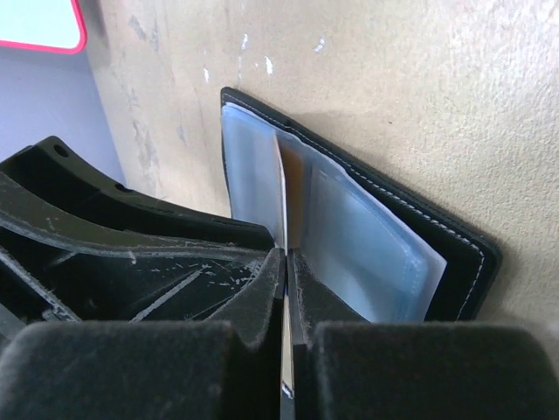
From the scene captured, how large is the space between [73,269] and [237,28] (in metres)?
0.128

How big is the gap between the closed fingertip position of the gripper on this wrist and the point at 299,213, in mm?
30

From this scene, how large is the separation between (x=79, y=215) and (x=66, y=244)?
4.7 cm

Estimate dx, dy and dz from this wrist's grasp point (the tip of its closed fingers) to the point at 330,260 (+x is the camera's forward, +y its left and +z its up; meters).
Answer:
(0.009, -0.018, -0.003)

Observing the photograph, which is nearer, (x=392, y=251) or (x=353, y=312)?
(x=353, y=312)

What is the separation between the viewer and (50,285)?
146mm

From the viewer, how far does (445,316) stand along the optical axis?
111 millimetres

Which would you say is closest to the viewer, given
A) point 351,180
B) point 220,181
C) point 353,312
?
point 353,312

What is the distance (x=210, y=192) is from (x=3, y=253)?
6.30 inches

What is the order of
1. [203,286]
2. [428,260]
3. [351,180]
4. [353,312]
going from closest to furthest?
[353,312] → [428,260] → [351,180] → [203,286]

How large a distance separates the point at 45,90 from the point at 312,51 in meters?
0.556

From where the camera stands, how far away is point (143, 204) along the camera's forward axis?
188mm

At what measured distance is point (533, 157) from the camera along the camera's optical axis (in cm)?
8.7

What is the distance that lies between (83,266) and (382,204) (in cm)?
11.7

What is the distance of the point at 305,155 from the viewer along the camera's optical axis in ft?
0.511

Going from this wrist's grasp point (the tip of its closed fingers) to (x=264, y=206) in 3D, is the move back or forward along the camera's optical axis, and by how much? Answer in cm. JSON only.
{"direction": "forward", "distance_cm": 5.0}

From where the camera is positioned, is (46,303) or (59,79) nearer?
(46,303)

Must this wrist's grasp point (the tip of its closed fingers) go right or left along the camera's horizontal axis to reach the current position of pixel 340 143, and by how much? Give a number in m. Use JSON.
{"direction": "right", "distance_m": 0.020}

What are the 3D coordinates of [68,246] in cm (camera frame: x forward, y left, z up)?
(13.9, 7.6, -1.3)

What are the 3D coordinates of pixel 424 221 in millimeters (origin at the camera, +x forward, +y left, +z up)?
(111, -43, -4)

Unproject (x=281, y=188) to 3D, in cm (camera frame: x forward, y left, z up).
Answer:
(16.8, -0.1, 0.9)

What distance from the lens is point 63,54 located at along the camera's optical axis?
0.556 metres

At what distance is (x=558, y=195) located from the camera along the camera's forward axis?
3.34 inches

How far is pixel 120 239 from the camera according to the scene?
0.504 ft

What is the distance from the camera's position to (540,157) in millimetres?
86
